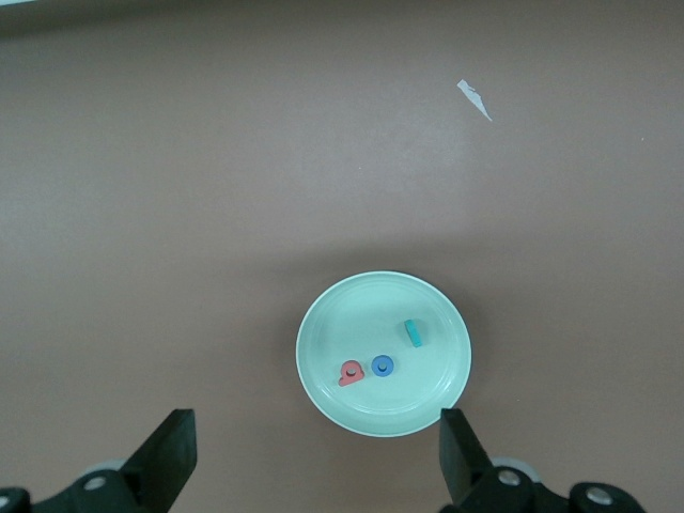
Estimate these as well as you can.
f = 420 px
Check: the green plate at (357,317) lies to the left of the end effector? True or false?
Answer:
false
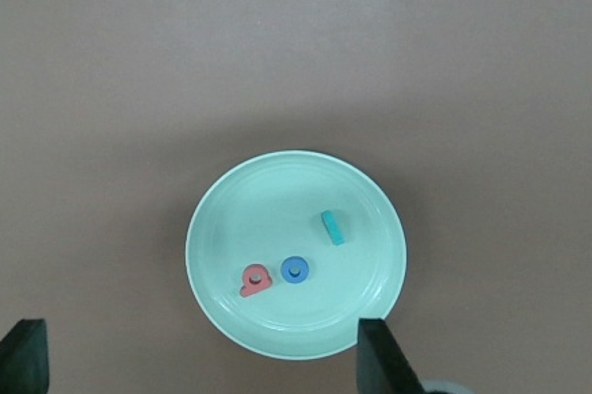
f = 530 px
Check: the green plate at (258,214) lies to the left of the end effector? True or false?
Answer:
false
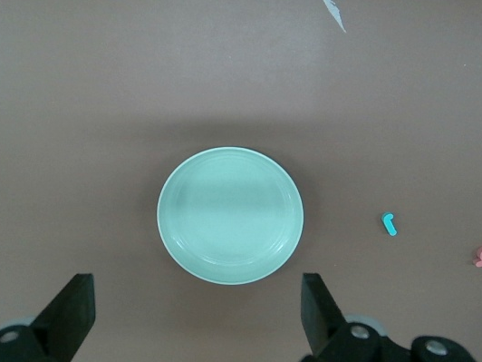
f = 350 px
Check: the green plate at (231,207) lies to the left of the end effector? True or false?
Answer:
false
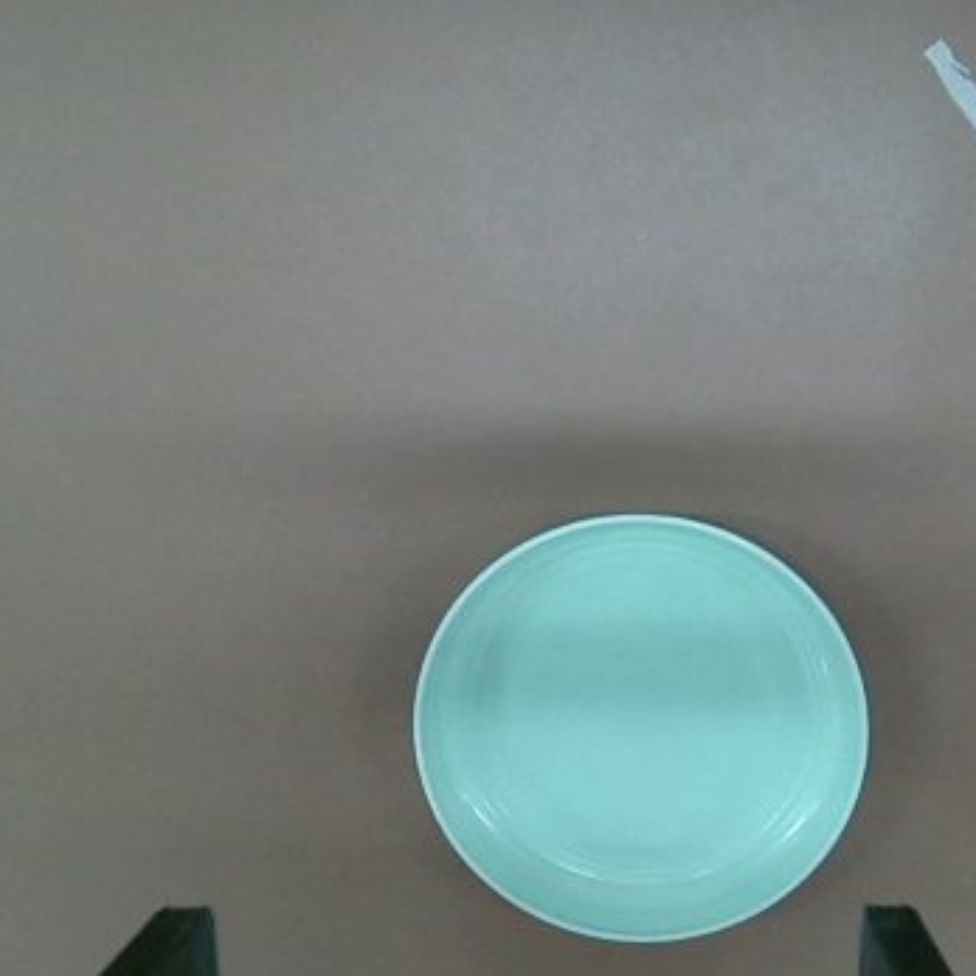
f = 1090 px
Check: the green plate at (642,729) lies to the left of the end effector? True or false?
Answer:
false
